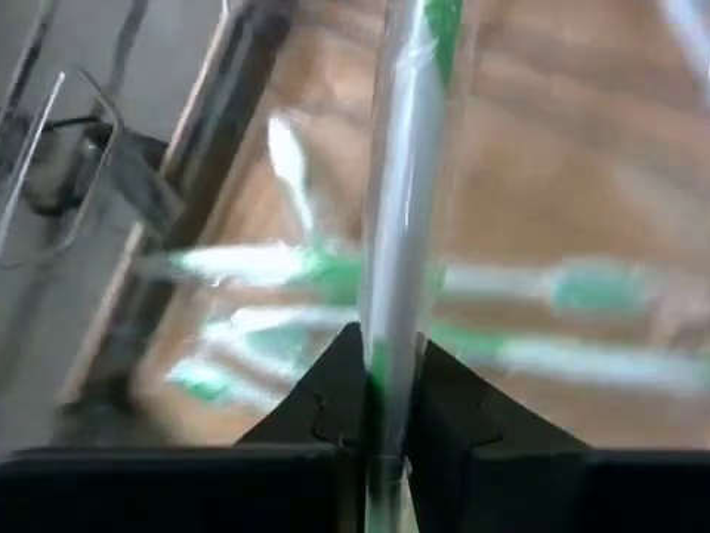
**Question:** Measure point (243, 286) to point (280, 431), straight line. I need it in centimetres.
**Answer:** 16.8

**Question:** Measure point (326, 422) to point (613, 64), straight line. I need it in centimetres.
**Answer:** 16.3

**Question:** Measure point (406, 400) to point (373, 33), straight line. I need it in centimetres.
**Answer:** 17.2

